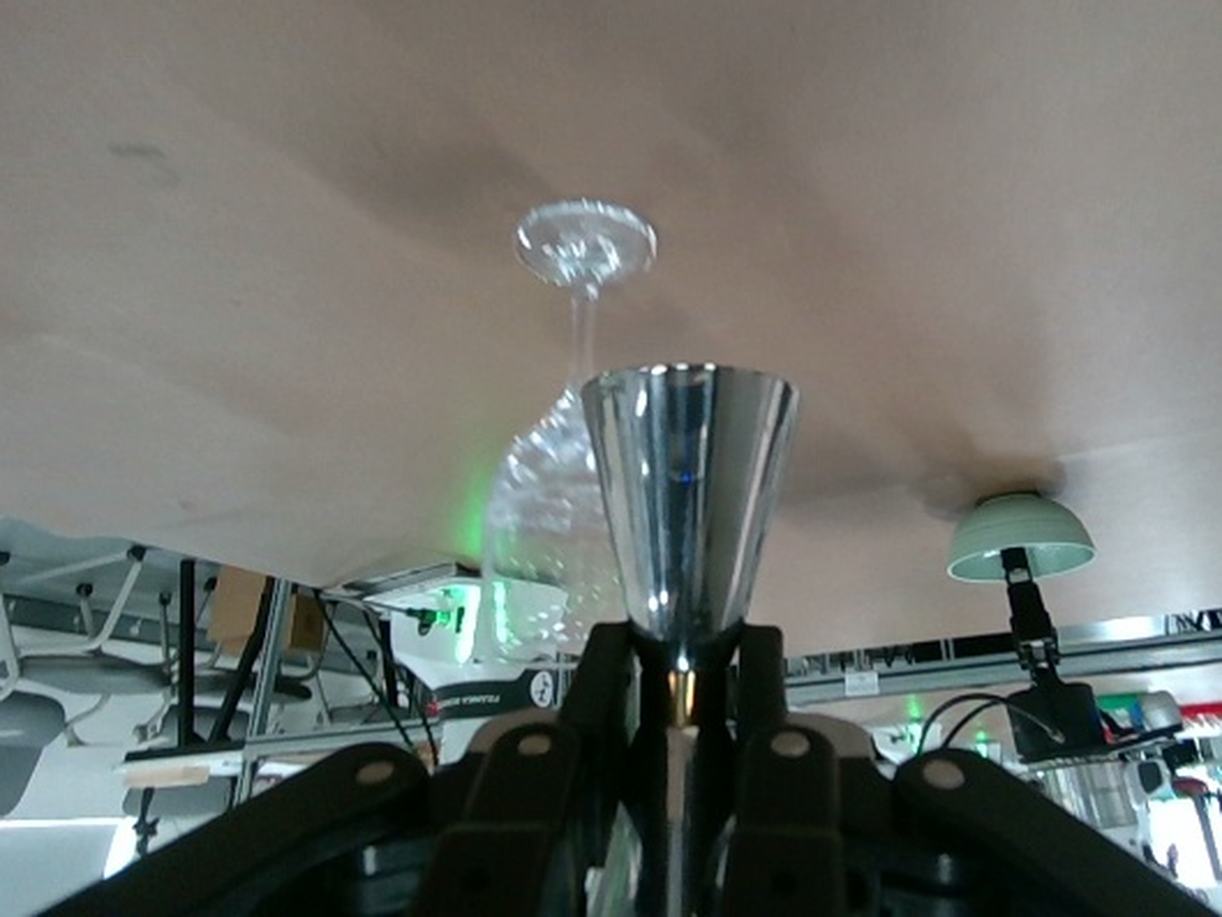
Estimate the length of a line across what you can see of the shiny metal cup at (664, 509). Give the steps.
Real size ~ 4.3 cm
Edges: (637, 627), (698, 366)
Size in pixels = sqrt((698 - 637)**2 + (627 - 366)**2) = 268 px
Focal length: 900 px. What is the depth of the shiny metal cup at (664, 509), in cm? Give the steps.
Distance from the camera = focal length * real size / size in pixels = 900 * 4.3 / 268 = 14.4 cm
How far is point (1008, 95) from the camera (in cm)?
36.3
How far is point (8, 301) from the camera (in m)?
0.457
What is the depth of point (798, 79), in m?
0.350
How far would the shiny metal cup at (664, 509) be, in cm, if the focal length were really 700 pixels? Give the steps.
Distance from the camera = focal length * real size / size in pixels = 700 * 4.3 / 268 = 11.2 cm
